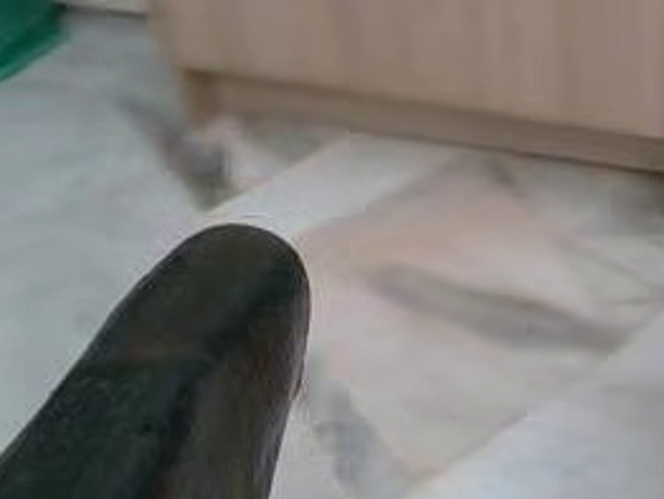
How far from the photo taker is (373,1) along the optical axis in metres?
0.999

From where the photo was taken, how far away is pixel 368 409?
34.79 inches

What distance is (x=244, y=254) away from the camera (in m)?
0.101

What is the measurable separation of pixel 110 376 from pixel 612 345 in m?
0.854

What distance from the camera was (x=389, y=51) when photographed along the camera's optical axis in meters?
1.034

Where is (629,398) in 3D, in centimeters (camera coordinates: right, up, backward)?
(25.1, -12.7, -84.0)

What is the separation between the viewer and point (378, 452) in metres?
0.848

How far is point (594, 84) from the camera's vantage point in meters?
0.946

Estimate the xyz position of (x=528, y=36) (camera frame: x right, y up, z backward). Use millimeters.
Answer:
(183, 199, -946)

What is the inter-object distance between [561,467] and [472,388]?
0.366 feet

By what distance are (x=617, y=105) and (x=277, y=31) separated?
14.18 inches

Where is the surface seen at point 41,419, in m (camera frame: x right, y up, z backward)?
(-0.019, -0.011, -0.072)

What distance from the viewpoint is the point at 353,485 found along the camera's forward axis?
827mm

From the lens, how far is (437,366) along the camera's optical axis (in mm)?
904

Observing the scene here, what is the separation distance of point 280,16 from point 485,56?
0.220m

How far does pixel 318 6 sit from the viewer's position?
3.394 feet
